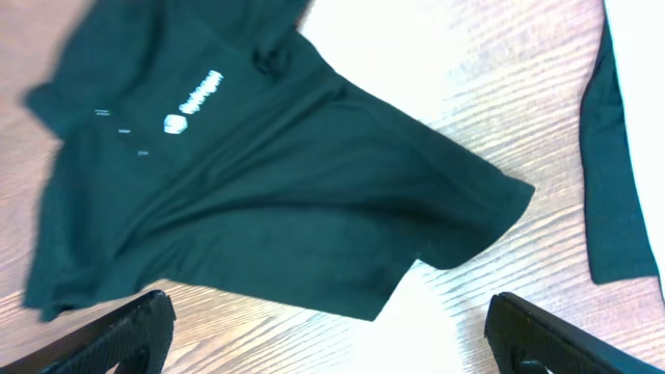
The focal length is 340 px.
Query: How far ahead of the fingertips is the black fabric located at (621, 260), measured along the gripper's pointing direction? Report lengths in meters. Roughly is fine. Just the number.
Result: 0.22
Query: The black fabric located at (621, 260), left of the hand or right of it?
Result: right
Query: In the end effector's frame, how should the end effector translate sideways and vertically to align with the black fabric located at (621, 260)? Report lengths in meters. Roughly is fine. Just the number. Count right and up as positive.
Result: 0.31, -0.15
